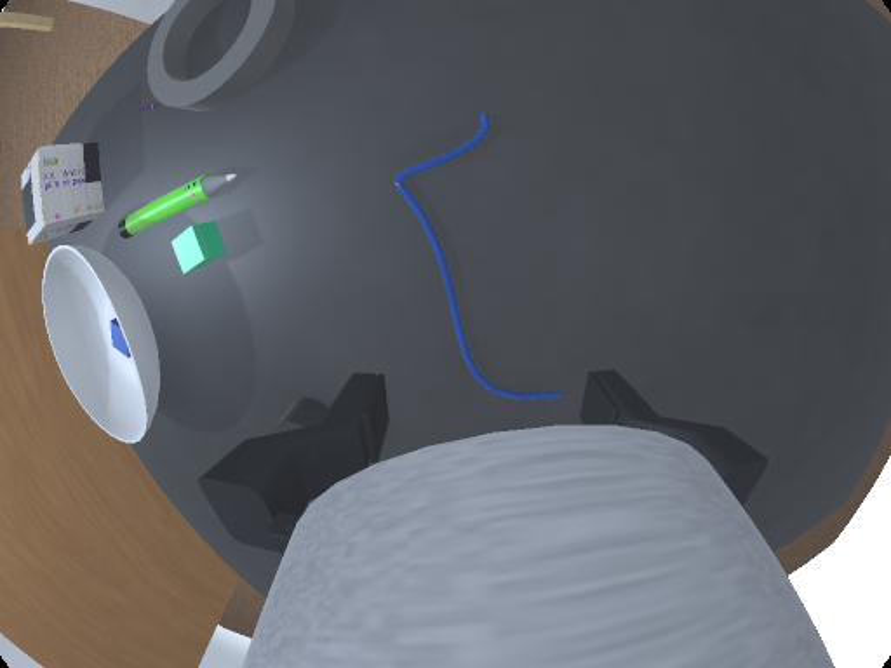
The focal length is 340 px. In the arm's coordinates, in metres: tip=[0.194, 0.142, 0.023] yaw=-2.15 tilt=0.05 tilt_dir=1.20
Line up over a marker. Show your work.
Marker: at (173, 202)
Spot straight below the gripper: (479, 302)
Offset right in the image ≈ -0.195 m
Offset up in the image ≈ 0.078 m
Image right, in the arm's axes = (cos(yaw), sin(yaw)) = (cos(-2.15), sin(-2.15)) = (-0.547, -0.837)
Image up, in the arm's axes = (-sin(yaw), cos(yaw)) = (0.837, -0.547)
Move = offset right × image right + offset up × image up = -0.195 × (-0.547, -0.837) + 0.078 × (0.837, -0.547) = (0.172, 0.121) m
Goal = tip + move = (0.194, 0.142) + (0.172, 0.121) = (0.366, 0.263) m
Distance to move = √(0.172² + 0.121²) = 0.210 m
Lined up already (within 0.02 m)? 0.210 ≥ 0.02, so no
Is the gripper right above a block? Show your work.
Block: at (199, 246)
Spot straight below the gripper: (479, 302)
Offset right in the image ≈ -0.167 m
Offset up in the image ≈ 0.046 m
Image right, in the arm's axes = (cos(yaw), sin(yaw)) = (cos(-2.15), sin(-2.15)) = (-0.547, -0.837)
Image up, in the arm's axes = (-sin(yaw), cos(yaw)) = (0.837, -0.547)
Move = offset right × image right + offset up × image up = -0.167 × (-0.547, -0.837) + 0.046 × (0.837, -0.547) = (0.130, 0.115) m
Goal = tip + move = (0.194, 0.142) + (0.130, 0.115) = (0.324, 0.257) m
Distance to move = √(0.130² + 0.115²) = 0.174 m
Lined up (within 0.02 m)? 0.174 ≥ 0.02, so no
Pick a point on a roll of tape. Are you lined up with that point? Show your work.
Roll of tape: at (232, 70)
Spot straight below the gripper: (479, 302)
Offset right in the image ≈ -0.135 m
Offset up in the image ≈ 0.148 m
Image right, in the arm's axes = (cos(yaw), sin(yaw)) = (cos(-2.15), sin(-2.15)) = (-0.547, -0.837)
Image up, in the arm's axes = (-sin(yaw), cos(yaw)) = (0.837, -0.547)
Move = offset right × image right + offset up × image up = -0.135 × (-0.547, -0.837) + 0.148 × (0.837, -0.547) = (0.198, 0.032) m
Goal = tip + move = (0.194, 0.142) + (0.198, 0.032) = (0.392, 0.174) m
Distance to move = √(0.198² + 0.032²) = 0.201 m
Lined up (within 0.02 m)? 0.201 ≥ 0.02, so no
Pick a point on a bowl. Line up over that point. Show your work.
Bowl: at (91, 340)
Spot straight below the gripper: (479, 302)
Offset right in the image ≈ -0.382 m
Offset up in the image ≈ -0.024 m
Image right, in the arm's axes = (cos(yaw), sin(yaw)) = (cos(-2.15), sin(-2.15)) = (-0.547, -0.837)
Image up, in the arm's axes = (-sin(yaw), cos(yaw)) = (0.837, -0.547)
Move = offset right × image right + offset up × image up = -0.382 × (-0.547, -0.837) + (-0.024) × (0.837, -0.547) = (0.189, 0.333) m
Goal = tip + move = (0.194, 0.142) + (0.189, 0.333) = (0.383, 0.475) m
Distance to move = √(0.189² + 0.333²) = 0.383 m
Lined up already (within 0.02 m)? 0.383 ≥ 0.02, so no
